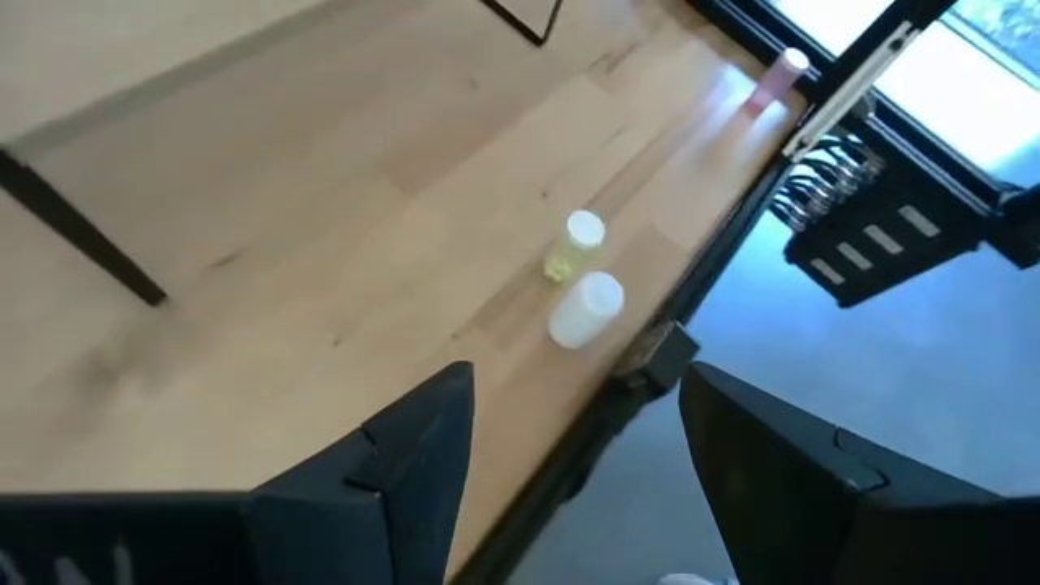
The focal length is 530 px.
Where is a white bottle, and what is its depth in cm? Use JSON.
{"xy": [590, 306], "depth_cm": 32.4}
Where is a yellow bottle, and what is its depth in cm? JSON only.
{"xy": [572, 254], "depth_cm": 36.4}
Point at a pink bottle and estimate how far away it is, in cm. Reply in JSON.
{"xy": [788, 67], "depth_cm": 50.3}
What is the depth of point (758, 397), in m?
0.084
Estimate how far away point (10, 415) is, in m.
0.270
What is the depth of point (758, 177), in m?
0.515
